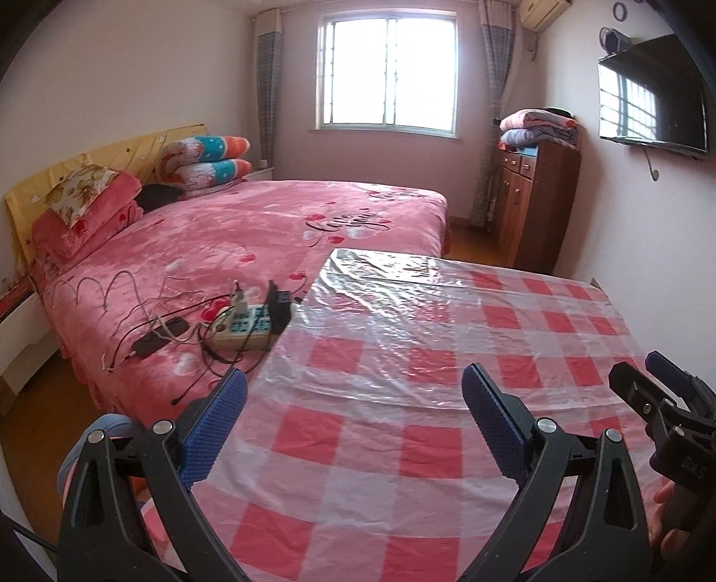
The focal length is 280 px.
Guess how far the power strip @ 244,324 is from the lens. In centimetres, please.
The power strip @ 244,324 sits about 47.1 cm away.
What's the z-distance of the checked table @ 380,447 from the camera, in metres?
It's roughly 0.217 m from the lens.
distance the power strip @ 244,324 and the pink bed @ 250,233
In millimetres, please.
Approximately 562 mm.
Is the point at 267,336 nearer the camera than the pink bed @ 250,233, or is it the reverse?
Pretty sure it's the point at 267,336.
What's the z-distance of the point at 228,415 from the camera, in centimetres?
The depth is 9.2 cm.
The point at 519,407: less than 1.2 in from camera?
No.
